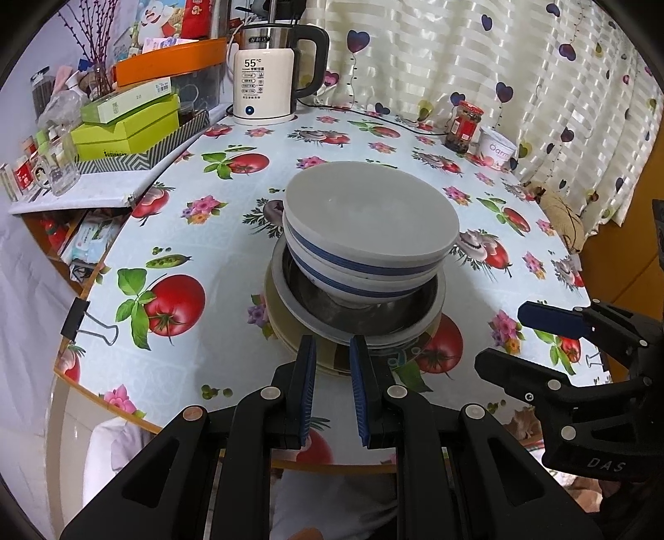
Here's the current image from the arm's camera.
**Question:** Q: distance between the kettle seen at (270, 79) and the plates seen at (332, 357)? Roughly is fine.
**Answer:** 51 centimeters.

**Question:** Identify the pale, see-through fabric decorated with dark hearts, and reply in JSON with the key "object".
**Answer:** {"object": "curtain"}

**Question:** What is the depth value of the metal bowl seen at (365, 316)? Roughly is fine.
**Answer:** 17 centimeters.

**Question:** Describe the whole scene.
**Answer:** A stack of dishes sits in the middle of a table covered with a tomato-and-flower patterned cloth, with a kettle, a jar and a white tub towards the back. A side surface on the left is crowded with boxes and bottles, and a patterned curtain hangs behind the table. Black gripper jaws reach in from the bottom, and another black gripper is at the right.

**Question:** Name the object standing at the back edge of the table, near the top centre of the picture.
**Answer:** It is an electric kettle with a black handle and a pale body.

